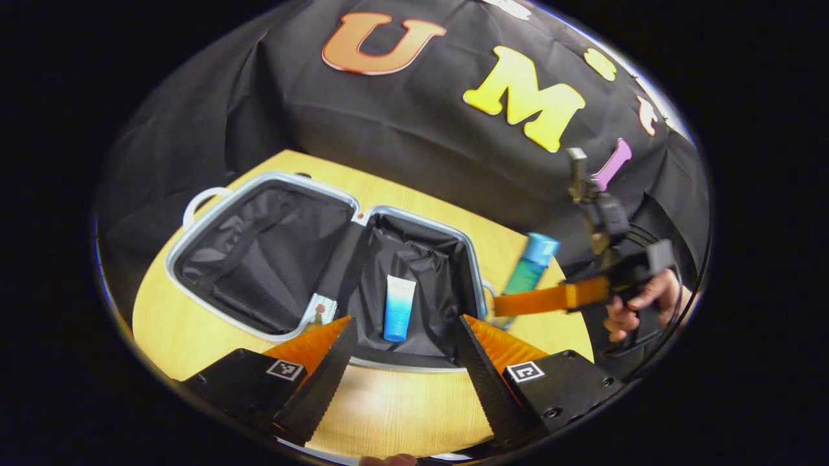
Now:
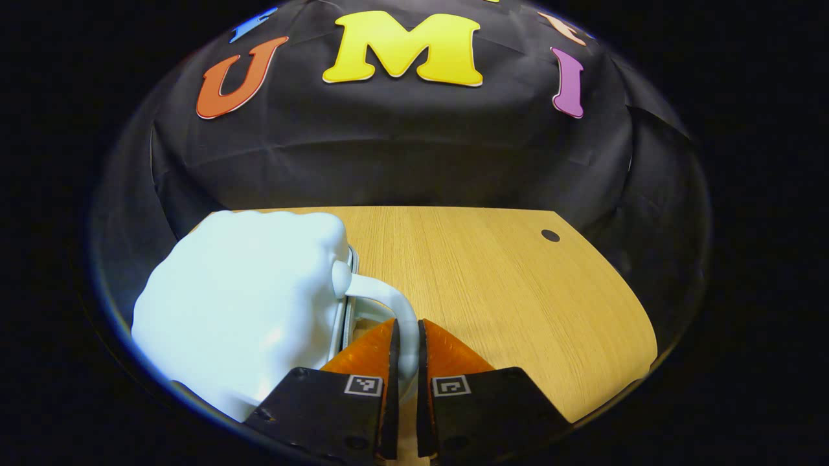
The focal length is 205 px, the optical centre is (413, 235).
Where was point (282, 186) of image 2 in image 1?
[379, 157]
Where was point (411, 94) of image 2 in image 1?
[512, 140]
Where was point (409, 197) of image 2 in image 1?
[468, 204]
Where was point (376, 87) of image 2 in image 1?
[494, 124]
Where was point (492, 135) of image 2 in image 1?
[540, 186]
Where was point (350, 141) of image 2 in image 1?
[455, 152]
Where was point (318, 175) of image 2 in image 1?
[416, 164]
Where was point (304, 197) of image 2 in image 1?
[393, 174]
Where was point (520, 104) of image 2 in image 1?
[568, 173]
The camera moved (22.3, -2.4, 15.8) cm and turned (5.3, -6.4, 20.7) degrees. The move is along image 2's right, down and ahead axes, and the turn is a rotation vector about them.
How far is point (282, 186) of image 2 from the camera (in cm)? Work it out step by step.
Match in image 1: (379, 157)
Lens distortion: too large to triangulate
Depth by eye ~ 43.3 cm
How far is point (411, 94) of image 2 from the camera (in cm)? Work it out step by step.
Match in image 1: (512, 140)
Lens distortion: too large to triangulate
Depth by eye ~ 33.2 cm
